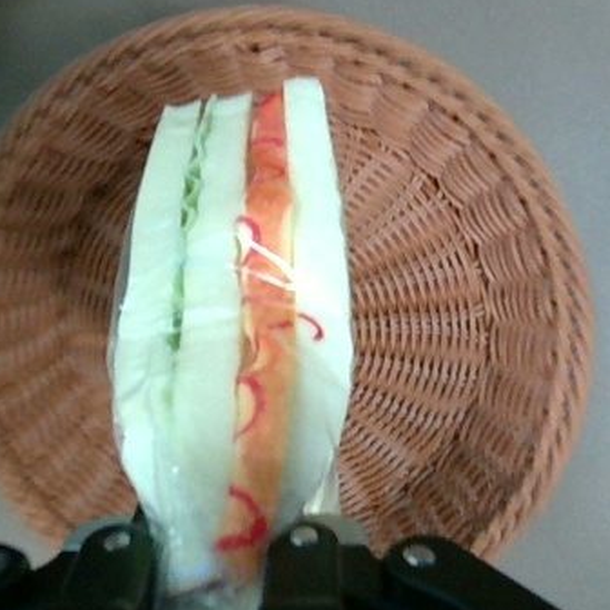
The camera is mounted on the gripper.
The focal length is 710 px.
Can you tell me if the plastic-wrapped triangular white-bread sandwich is right or left of the round reddish-brown wicker basket near x=469, y=289 in this shot? Format: JSON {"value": "left"}
Is the plastic-wrapped triangular white-bread sandwich too wide to fit in the gripper, which opens to 2 cm? Format: JSON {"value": true}
From where the camera sits, is the round reddish-brown wicker basket near x=469, y=289 closer or farther than the plastic-wrapped triangular white-bread sandwich? Format: JSON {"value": "farther"}
